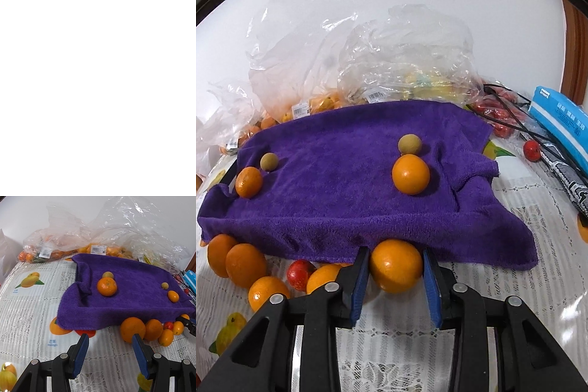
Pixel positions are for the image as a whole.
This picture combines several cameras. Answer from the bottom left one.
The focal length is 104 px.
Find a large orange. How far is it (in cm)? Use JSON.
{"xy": [132, 329], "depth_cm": 15.0}
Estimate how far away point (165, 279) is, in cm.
34.2
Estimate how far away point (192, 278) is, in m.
0.36
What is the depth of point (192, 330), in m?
0.17
